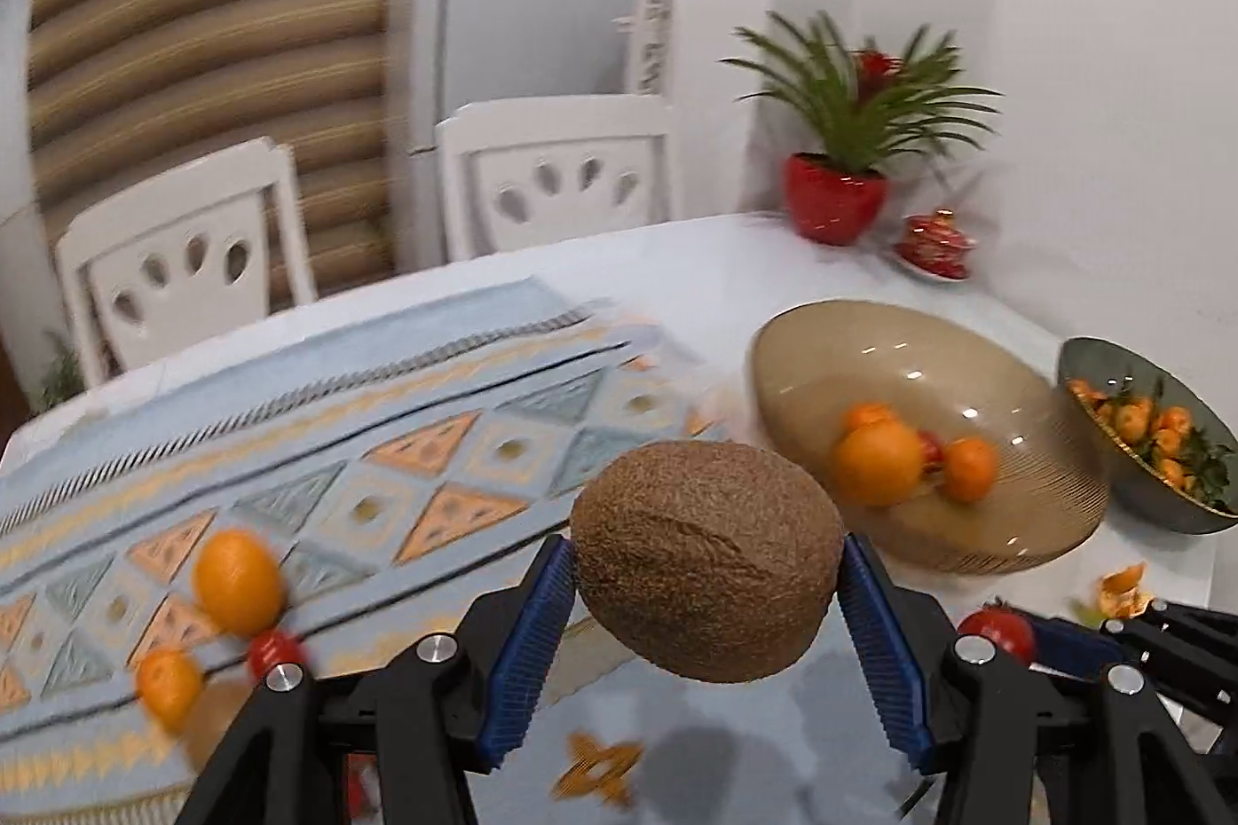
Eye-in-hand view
> Sweeping your eyes across the image from right to left, which do you reach first, the red tomato at (1000, 624) or the brown kiwi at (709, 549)? Answer in JSON.
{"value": "the red tomato"}
> If this photo were flipped top-to-bottom, which side of the brown kiwi would the red tomato at (1000, 624) be on: left or right? Answer in JSON.
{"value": "right"}
> Adding atmospheric haze in post, where far objects fade toward gray, which of the large orange at (877, 465) or the red potted plant would keep more of its original color? Answer in JSON.
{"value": "the large orange"}
> Dragging the red potted plant to the left in the image: away from the centre or toward the centre? Answer in JSON.
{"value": "toward the centre"}
